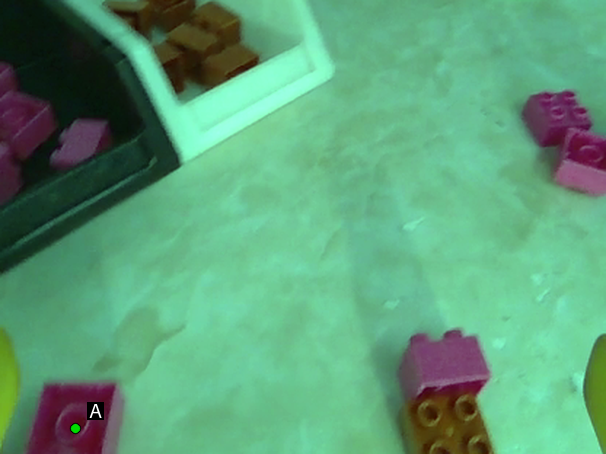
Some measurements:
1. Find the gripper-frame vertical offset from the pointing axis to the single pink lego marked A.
down: 0.130 m
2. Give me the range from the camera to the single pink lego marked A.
0.230 m
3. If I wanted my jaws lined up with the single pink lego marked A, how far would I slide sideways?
left: 0.091 m
